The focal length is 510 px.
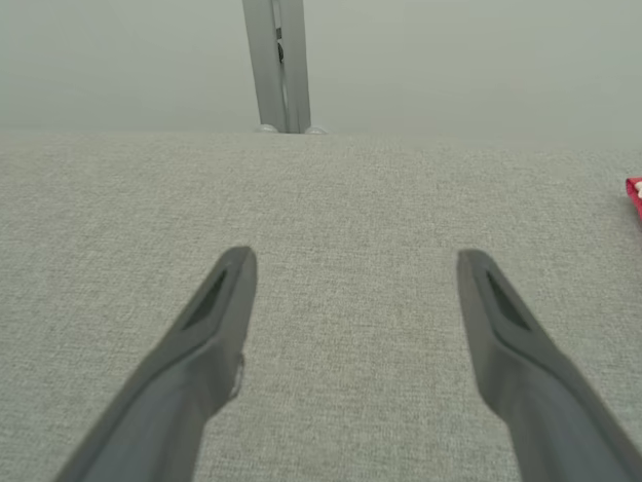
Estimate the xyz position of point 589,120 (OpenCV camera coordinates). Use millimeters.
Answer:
(360, -162, 662)

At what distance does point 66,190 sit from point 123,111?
44.5 cm

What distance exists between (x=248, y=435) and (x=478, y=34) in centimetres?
58.3

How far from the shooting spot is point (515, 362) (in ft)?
0.259

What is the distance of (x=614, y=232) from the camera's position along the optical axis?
0.935ft

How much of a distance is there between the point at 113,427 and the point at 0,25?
0.823m

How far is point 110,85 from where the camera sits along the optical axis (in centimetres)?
72.8

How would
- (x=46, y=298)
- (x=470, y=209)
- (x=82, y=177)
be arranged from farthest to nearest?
(x=82, y=177) > (x=470, y=209) > (x=46, y=298)

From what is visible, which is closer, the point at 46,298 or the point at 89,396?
the point at 89,396

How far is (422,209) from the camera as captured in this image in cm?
31.0

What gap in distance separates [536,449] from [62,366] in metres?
0.215

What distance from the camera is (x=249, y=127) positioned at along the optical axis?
0.740 metres

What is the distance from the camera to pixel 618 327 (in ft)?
0.753

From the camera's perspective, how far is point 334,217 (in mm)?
305

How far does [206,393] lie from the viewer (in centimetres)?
8.2

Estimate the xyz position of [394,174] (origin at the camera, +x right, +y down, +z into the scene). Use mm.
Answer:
(51, -47, 349)

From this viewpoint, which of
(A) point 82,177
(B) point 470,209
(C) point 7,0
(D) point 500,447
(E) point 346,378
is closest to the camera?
(D) point 500,447

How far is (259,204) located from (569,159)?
0.225m

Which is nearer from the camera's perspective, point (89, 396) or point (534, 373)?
point (534, 373)

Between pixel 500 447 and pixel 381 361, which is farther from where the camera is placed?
pixel 381 361

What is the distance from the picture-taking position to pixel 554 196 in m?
0.319

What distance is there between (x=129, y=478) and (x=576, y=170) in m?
0.355

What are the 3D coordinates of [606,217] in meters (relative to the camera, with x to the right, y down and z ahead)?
(0.171, -0.014, 0.297)
